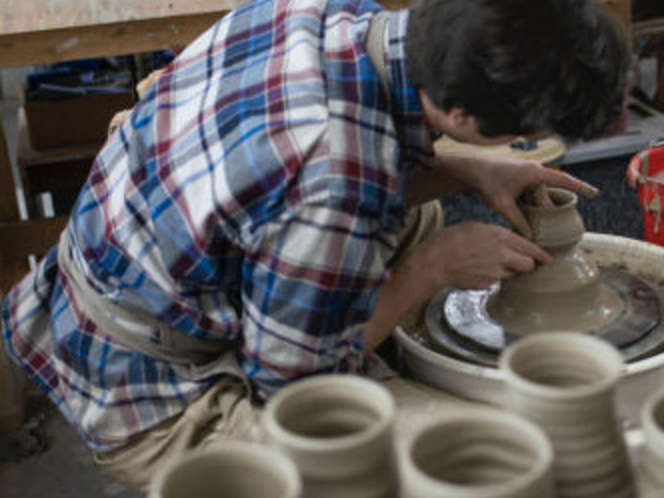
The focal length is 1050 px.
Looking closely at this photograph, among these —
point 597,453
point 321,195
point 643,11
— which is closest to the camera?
point 597,453

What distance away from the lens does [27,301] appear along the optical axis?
6.68 ft

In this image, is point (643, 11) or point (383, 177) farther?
point (643, 11)

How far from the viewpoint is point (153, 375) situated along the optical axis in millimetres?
1877

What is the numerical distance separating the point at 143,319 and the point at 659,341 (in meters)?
0.98

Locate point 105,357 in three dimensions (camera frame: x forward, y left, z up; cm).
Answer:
(187, 39, -19)

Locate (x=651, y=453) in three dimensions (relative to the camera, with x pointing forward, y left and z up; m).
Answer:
(1.05, -0.33, -0.21)

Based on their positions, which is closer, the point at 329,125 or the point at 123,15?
the point at 329,125

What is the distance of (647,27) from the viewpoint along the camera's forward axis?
12.5 feet

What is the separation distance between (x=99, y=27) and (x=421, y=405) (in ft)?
4.56

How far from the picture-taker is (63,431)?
10.2 ft

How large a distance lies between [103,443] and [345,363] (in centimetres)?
50

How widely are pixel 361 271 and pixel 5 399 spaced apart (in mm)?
1764

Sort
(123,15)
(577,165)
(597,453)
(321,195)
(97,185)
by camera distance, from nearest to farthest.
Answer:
(597,453) < (321,195) < (97,185) < (123,15) < (577,165)

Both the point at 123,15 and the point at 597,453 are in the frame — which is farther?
the point at 123,15

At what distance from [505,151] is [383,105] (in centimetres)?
143

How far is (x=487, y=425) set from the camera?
111 cm

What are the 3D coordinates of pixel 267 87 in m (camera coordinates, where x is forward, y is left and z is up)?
(1.65, 0.10, 0.25)

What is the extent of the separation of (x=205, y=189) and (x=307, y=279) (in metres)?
0.22

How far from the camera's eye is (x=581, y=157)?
3206 millimetres

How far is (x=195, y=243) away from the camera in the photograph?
5.43ft

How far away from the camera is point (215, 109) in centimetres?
169

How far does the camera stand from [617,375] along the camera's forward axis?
1132 mm
